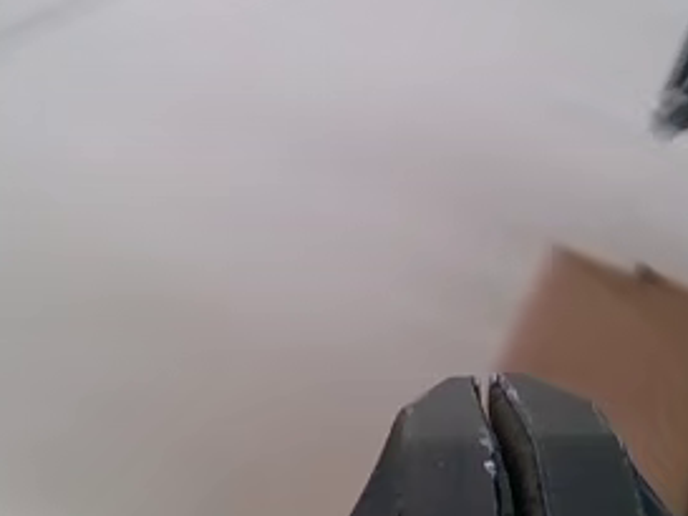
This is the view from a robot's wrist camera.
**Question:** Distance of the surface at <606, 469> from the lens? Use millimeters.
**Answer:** Approx. 71 mm.

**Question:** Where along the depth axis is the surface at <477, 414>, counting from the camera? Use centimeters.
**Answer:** Approx. 8.1 cm.

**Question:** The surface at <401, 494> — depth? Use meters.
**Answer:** Approx. 0.071 m.

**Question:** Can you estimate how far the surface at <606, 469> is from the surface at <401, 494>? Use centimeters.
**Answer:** Approx. 1.5 cm.

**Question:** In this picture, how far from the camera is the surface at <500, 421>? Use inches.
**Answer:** Approx. 3.2 in.

